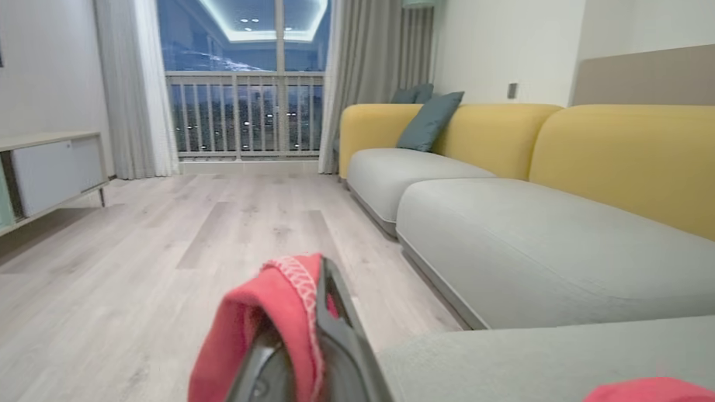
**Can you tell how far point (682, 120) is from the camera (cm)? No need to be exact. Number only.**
129

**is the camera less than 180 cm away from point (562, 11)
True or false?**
False.

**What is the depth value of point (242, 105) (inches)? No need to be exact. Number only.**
163

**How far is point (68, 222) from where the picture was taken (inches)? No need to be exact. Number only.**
87

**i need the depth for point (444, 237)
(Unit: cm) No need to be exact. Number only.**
139

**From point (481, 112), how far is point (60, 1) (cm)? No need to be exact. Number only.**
309

